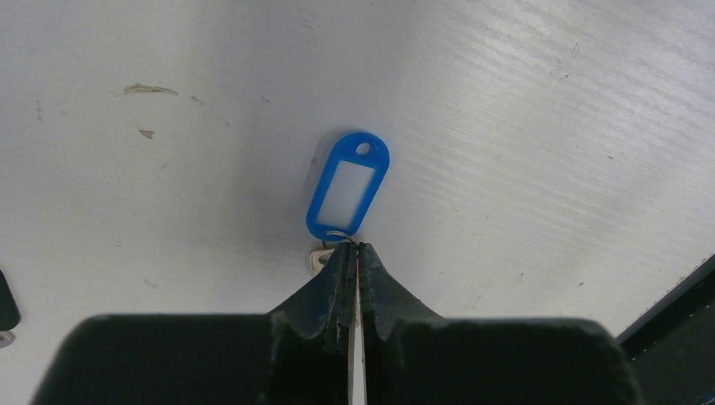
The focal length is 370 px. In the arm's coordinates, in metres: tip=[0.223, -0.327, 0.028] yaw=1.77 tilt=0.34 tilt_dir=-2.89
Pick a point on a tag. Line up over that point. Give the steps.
Tag: pixel (347, 185)
Spot straight below the gripper: (359, 240)
Error right in the picture ~ -0.005 m
Error up in the picture ~ 0.027 m
Picture right, in the arm's axes = (cos(yaw), sin(yaw)) = (cos(1.77), sin(1.77)) = (-0.198, 0.980)
Picture up, in the arm's axes = (-sin(yaw), cos(yaw)) = (-0.980, -0.198)
Move = error right * picture right + error up * picture up = -0.005 * (-0.198, 0.980) + 0.027 * (-0.980, -0.198) = (-0.025, -0.010) m
Goal = tip + move = (0.223, -0.327) + (-0.025, -0.010) = (0.198, -0.337) m
Distance to move = sqrt((-0.025)**2 + (-0.010)**2) = 0.027 m
Already lined up (within 0.02 m)? 0.027 >= 0.02, so no
